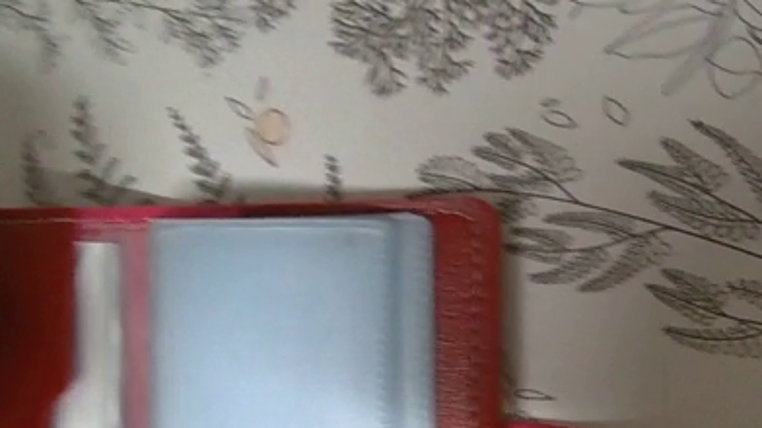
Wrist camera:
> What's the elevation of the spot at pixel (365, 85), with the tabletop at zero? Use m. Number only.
0.000
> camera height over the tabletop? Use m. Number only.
0.134
